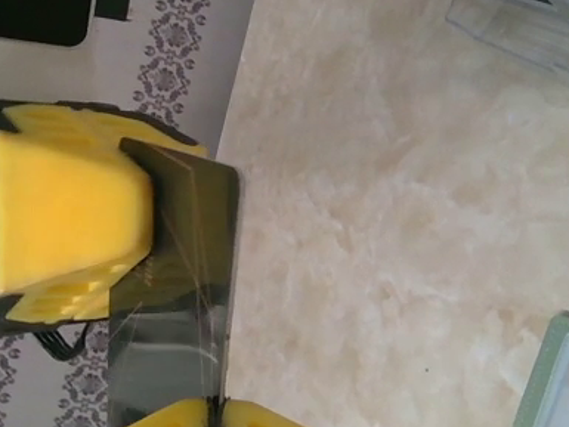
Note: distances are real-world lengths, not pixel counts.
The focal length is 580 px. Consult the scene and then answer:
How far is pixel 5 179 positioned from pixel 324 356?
14.20 inches

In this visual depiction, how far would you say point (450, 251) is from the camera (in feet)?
1.18

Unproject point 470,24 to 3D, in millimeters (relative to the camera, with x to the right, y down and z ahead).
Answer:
(117, -120, 385)

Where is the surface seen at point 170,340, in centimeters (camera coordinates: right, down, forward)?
(-2.0, 2.2, 10.1)

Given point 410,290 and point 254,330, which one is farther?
point 254,330

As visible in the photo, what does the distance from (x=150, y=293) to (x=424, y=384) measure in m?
0.28

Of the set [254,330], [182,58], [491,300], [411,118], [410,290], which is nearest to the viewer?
[491,300]

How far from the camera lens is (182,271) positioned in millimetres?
95

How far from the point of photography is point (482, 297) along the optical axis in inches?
13.06

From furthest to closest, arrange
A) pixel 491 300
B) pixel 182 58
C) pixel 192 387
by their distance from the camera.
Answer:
pixel 182 58, pixel 491 300, pixel 192 387

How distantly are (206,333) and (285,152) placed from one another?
0.48m

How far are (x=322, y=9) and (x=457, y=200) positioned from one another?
10.93 inches

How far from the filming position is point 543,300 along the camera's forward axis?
301 millimetres

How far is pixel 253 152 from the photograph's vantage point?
0.63m

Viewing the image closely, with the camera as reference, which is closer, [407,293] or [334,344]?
[407,293]

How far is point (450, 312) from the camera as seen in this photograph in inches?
13.72

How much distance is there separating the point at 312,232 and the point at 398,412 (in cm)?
17.1

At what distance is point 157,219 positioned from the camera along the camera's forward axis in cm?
10.6

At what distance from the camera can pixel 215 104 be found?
2.559 feet

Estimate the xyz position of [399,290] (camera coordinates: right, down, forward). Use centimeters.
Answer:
(7.3, 5.0, 38.8)

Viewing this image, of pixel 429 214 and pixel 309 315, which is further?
pixel 309 315

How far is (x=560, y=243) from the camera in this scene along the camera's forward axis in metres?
0.30

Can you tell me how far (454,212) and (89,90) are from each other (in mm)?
246
